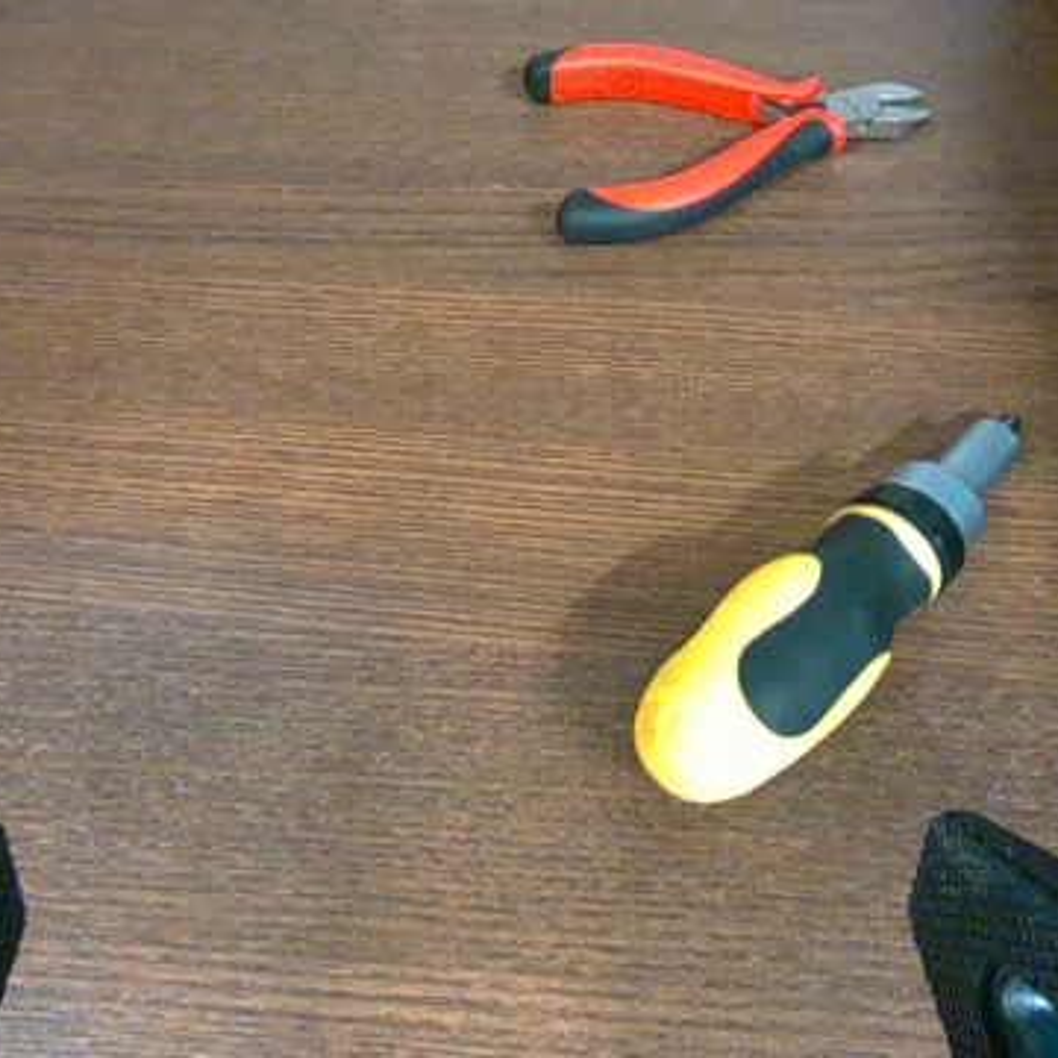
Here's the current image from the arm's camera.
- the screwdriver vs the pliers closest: the screwdriver
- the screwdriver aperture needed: 2.4 centimeters
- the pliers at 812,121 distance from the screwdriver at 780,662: 16.3 centimeters
